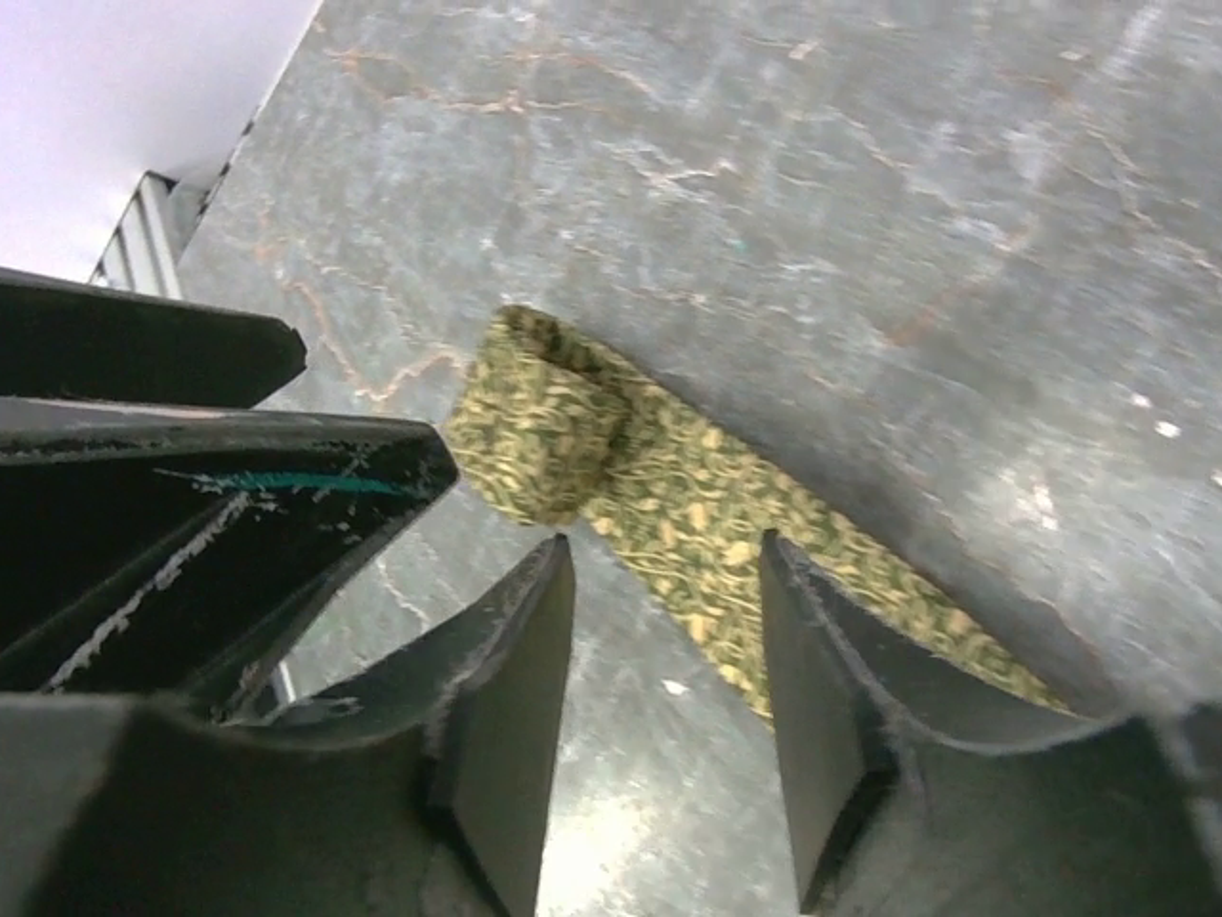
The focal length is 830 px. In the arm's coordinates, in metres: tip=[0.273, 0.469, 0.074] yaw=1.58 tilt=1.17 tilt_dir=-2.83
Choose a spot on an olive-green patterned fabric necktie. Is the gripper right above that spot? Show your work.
Olive-green patterned fabric necktie: at (579, 444)
Spot straight below the gripper: (819, 570)
Gap right in the image ~ -0.052 m
Gap up in the image ~ 0.032 m
Image right, in the arm's axes = (cos(yaw), sin(yaw)) = (cos(1.58), sin(1.58)) = (-0.009, 1.000)
Image up, in the arm's axes = (-sin(yaw), cos(yaw)) = (-1.000, -0.009)
Move = gap right * image right + gap up * image up = -0.052 * (-0.009, 1.000) + 0.032 * (-1.000, -0.009) = (-0.032, -0.052) m
Target = tip + move = (0.273, 0.469) + (-0.032, -0.052) = (0.241, 0.417) m
Distance to move = sqrt((-0.032)**2 + (-0.052)**2) = 0.061 m
Lined up (within 0.02 m)? 0.061 >= 0.02, so no
